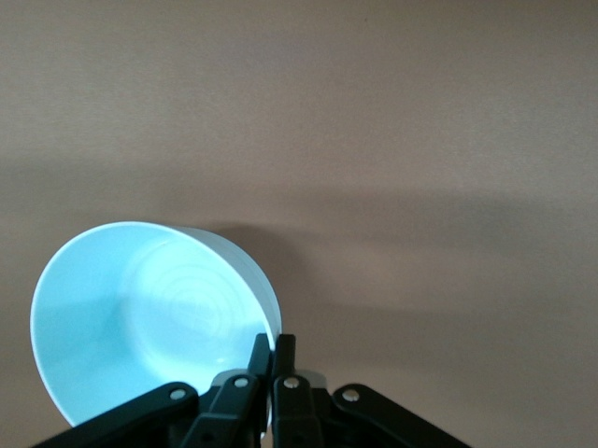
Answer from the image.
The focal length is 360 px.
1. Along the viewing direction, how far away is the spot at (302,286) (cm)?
21.7 centimeters
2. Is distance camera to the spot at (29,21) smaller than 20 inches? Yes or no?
Yes
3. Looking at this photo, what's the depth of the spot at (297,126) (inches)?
8.0 inches
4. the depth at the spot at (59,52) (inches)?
7.8 inches
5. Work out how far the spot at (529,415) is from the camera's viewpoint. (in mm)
230 millimeters
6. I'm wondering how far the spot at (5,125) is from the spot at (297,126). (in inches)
6.6 inches
